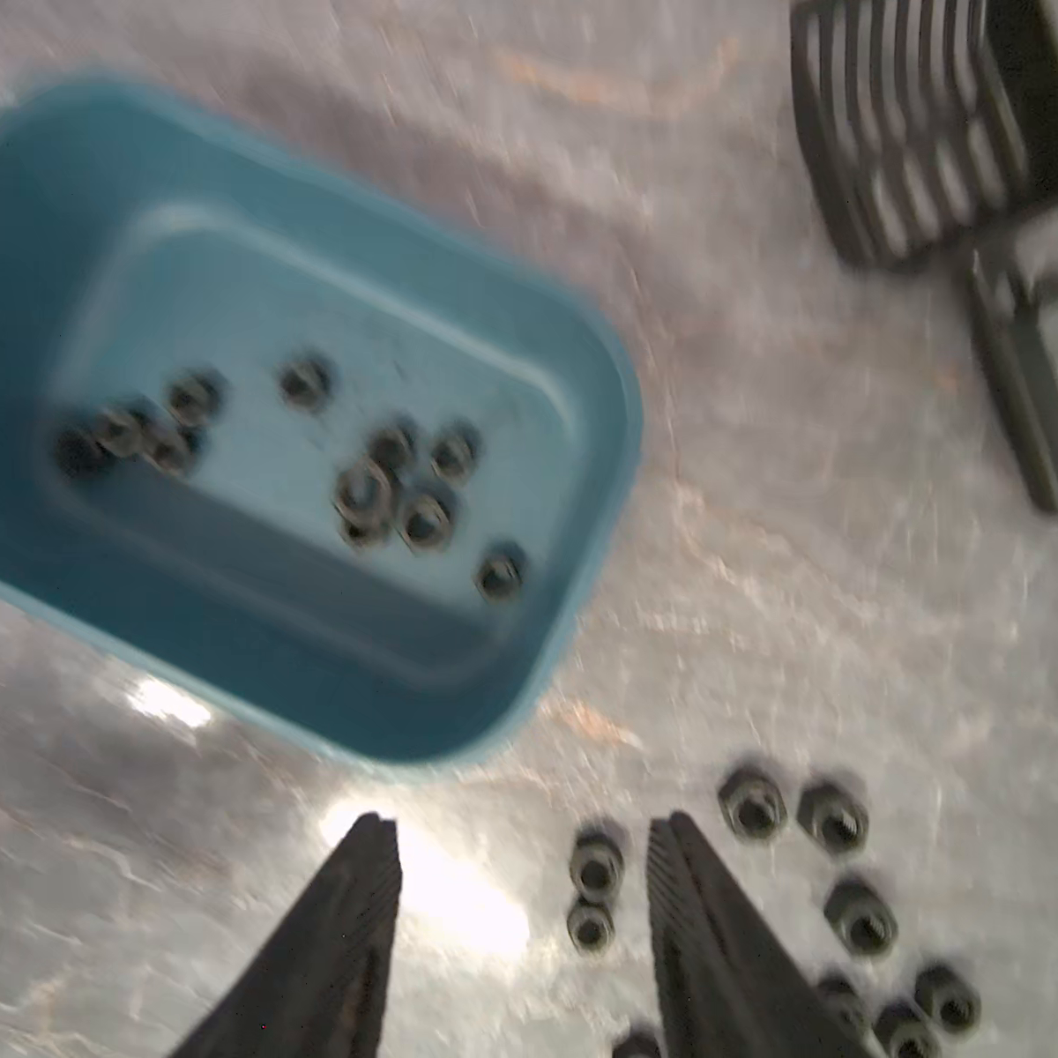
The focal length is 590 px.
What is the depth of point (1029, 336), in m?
0.244
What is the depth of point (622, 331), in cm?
25.9
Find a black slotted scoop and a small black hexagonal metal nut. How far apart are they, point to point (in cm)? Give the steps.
Black slotted scoop: pixel (939, 119), depth ~ 23.6 cm
Small black hexagonal metal nut: pixel (833, 821), depth ~ 25.7 cm
Difference in the image plane ~ 27.3 cm
Depth difference = 25.7 - 23.6 = 2.1 cm
Straight-line distance = sqrt(difference in the image plane**2 + depth difference**2) = sqrt(27.3**2 + 2.1**2) = 27.4 cm
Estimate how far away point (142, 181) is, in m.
0.241
